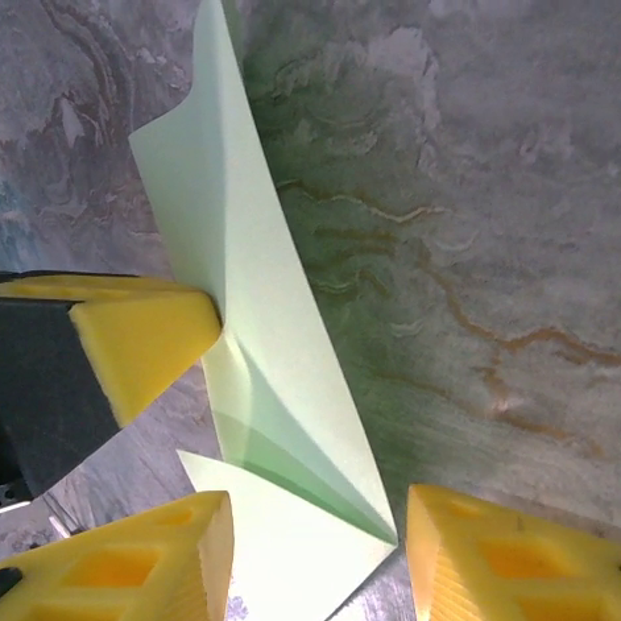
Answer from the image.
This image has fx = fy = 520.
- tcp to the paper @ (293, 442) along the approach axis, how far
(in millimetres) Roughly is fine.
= 47
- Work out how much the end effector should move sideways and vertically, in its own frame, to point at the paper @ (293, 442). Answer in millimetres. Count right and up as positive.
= -7, -22
